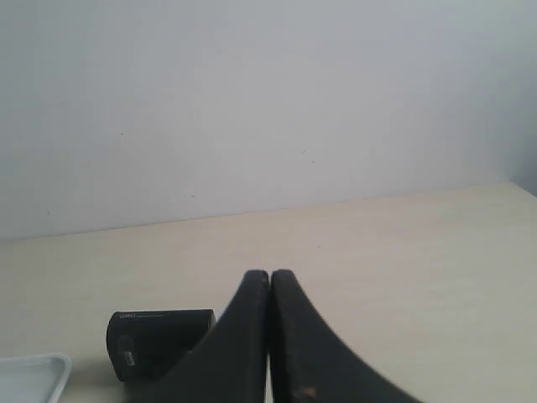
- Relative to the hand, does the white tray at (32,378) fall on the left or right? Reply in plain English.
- In this image, the white tray at (32,378) sits on the gripper's left.
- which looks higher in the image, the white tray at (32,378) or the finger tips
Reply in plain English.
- The finger tips are higher in the image.
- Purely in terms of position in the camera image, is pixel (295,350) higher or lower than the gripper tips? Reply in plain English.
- In the camera image, pixel (295,350) appears lower than the gripper tips.
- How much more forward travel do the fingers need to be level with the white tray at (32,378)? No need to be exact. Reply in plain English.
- The axial distance from the jaws to the white tray at (32,378) is 9 in.
